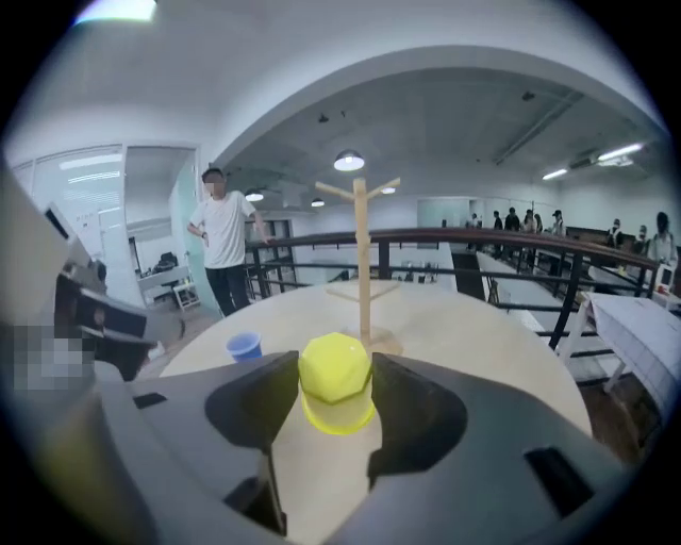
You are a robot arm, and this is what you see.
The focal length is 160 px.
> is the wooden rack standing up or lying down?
it's standing upright on the table.
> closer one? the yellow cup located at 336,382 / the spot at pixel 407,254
the yellow cup located at 336,382
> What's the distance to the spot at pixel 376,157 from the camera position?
4.1 meters
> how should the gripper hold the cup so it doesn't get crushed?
gently, with light even pressure
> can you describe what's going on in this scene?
a gripper is holding a yellow cup over a round, light-coloured table with a wooden peg stand and a blue cup on it. a person in a white t-shirt stands by a railing on the left, and more people are gathered in the background on the right. it looks like a big indoor space with white walls and ceiling lights.
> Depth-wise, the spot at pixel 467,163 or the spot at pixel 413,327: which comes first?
the spot at pixel 413,327
